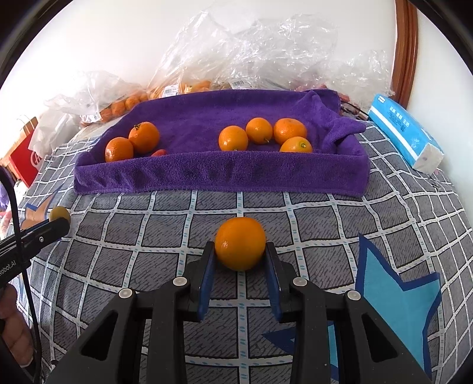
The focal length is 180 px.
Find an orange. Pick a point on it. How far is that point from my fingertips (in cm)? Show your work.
Where the fingertips would meet: pixel (241, 251), depth ≈ 12.9 cm
Orange: pixel (240, 244), depth ≈ 10.2 cm
Forward = object depth − fingertip depth = 10.2 − 12.9 = -2.7 cm
Right of the fingertips ≈ -0.1 cm
Down from the fingertips ≈ -1.2 cm
Straight-line distance = √(forward² + right² + down²) = √((-2.7)² + (-0.1)² + (-1.2)²) = 3.0 cm
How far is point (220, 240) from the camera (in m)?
0.106
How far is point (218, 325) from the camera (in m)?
0.089
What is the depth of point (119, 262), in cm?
11.8
